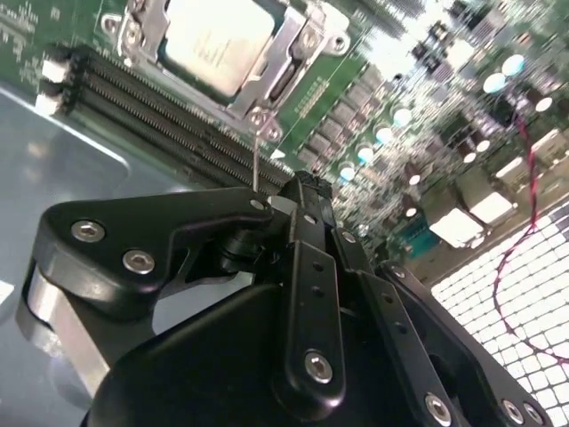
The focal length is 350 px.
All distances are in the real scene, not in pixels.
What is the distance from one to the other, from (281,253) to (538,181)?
144mm

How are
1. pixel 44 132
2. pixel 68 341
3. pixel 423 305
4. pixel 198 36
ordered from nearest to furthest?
pixel 68 341 < pixel 423 305 < pixel 198 36 < pixel 44 132

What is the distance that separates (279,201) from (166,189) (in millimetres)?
109

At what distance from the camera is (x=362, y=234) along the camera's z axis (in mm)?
226

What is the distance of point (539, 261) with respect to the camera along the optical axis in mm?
150

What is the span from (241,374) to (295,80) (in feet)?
0.465

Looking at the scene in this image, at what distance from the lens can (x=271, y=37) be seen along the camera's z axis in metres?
0.156

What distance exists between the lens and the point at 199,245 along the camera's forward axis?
0.314 feet

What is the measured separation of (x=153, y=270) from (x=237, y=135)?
0.449 ft

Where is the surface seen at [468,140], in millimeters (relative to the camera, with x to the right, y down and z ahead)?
(91, -35, 172)

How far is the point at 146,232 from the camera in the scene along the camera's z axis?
0.253 feet

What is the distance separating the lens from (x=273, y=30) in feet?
0.507

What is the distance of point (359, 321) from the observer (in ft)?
0.292

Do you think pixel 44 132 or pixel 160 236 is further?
pixel 44 132

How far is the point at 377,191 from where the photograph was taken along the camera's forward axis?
0.677 ft

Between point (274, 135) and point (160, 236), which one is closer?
point (160, 236)

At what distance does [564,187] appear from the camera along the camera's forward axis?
15.6 centimetres

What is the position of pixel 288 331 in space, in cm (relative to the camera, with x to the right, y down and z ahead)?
(0.1, 2.3, 6.8)

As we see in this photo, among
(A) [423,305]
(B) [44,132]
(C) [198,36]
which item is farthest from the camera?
(B) [44,132]

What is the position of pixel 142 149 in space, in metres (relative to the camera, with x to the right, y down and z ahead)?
(-0.082, -0.037, 0.207)

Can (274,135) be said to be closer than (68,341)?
No

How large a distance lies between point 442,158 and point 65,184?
0.196 m

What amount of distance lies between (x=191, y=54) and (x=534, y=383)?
0.196 m
